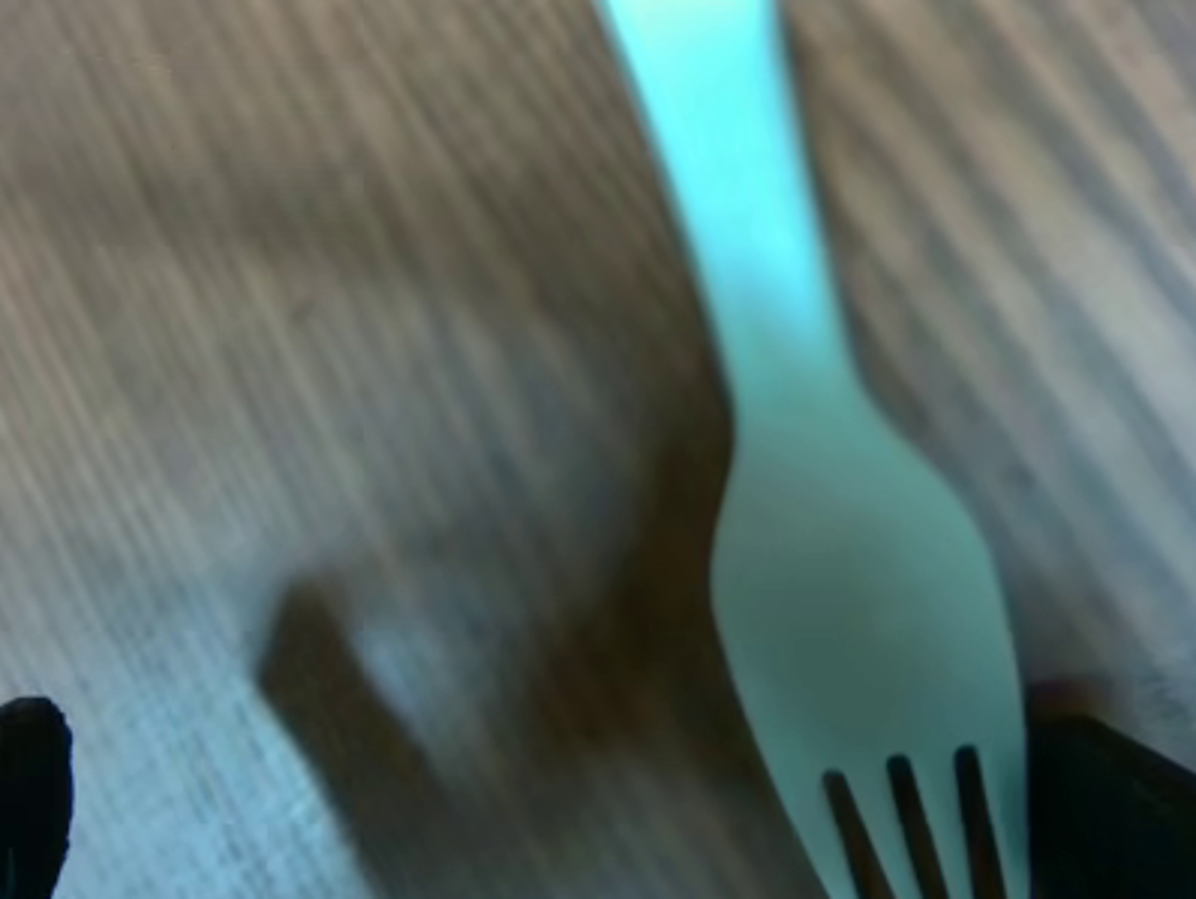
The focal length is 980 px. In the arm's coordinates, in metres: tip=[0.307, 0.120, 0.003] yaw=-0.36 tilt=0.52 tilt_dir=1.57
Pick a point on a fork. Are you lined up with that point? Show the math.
Fork: pixel (851, 578)
Spot straight below the gripper: (572, 716)
Error right in the picture ≈ 0.029 m
Error up in the picture ≈ 0.016 m
Picture right, in the arm's axes = (cos(yaw), sin(yaw)) = (cos(-0.36), sin(-0.36)) = (0.936, -0.352)
Picture up, in the arm's axes = (-sin(yaw), cos(yaw)) = (0.352, 0.936)
Move = error right × picture right + error up × picture up = 0.029 × (0.936, -0.352) + 0.016 × (0.352, 0.936) = (0.033, 0.005) m
Goal = tip + move = (0.307, 0.120) + (0.033, 0.005) = (0.340, 0.125) m
Distance to move = √(0.033² + 0.005²) = 0.033 m
Lined up (within 0.02 m)? 0.033 ≥ 0.02, so no
